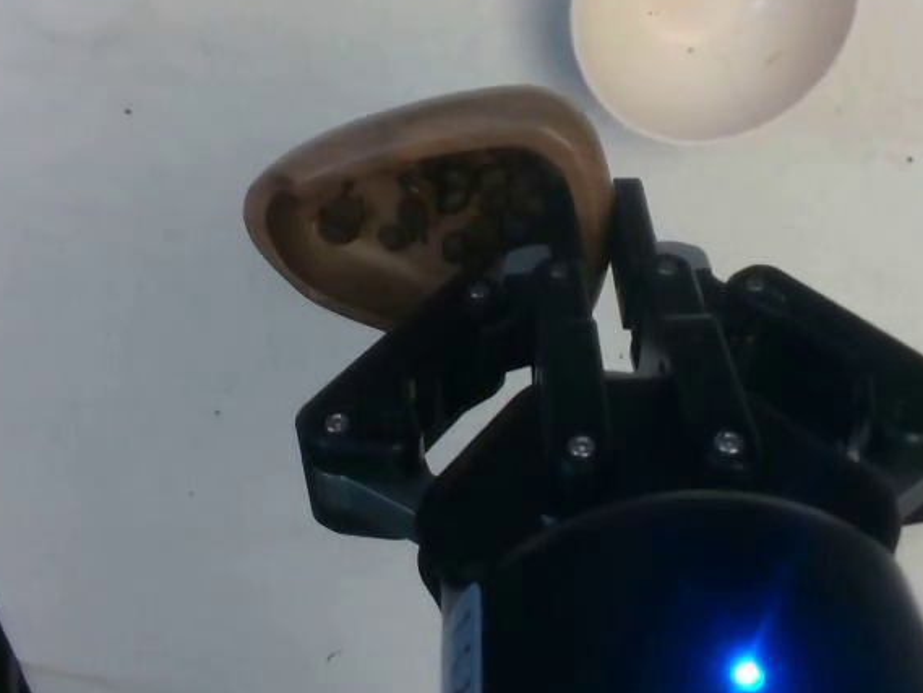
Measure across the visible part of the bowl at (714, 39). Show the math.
Real size ≈ 11.4 cm
Edge pixels: (575, 49), (841, 49)
Size in pixels = 841 − 575 = 266 px
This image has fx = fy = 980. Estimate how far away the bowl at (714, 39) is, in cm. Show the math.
Depth = focal length × real size / size in pixels = 980 × 11.4 / 266 = 42.0 cm
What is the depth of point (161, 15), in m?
0.469
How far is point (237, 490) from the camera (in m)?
0.629
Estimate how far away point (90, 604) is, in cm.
68.7
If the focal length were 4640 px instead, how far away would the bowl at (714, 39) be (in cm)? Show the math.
Depth = focal length × real size / size in pixels = 4640 × 11.4 / 266 = 198.9 cm
